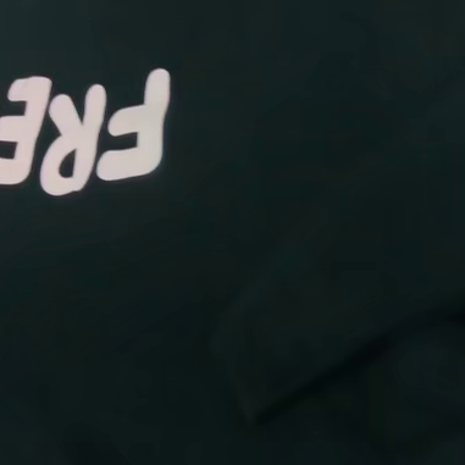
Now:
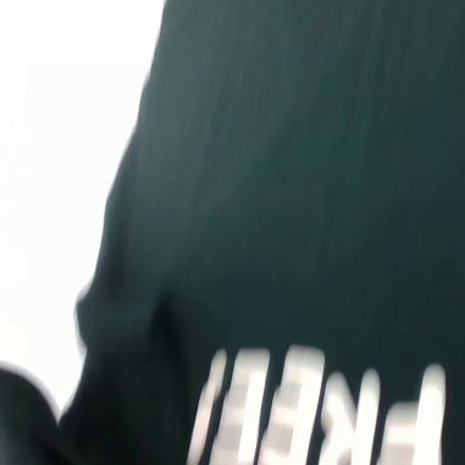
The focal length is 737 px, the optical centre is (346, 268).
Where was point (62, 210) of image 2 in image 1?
out of view
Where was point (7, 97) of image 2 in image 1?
out of view
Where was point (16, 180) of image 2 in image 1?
out of view
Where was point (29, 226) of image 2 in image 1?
out of view
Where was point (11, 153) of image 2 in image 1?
out of view
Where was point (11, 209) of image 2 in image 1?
out of view
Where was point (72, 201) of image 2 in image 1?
out of view
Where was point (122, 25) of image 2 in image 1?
out of view
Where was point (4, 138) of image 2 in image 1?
out of view
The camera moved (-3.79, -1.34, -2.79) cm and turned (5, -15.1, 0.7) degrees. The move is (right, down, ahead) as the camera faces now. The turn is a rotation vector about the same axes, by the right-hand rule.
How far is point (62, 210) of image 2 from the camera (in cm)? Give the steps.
Same point in image 1: out of view, so can't triangulate
Depth ≈ 65.2 cm
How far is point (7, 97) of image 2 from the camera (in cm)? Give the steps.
Same point in image 1: out of view, so can't triangulate
Depth ≈ 80.8 cm
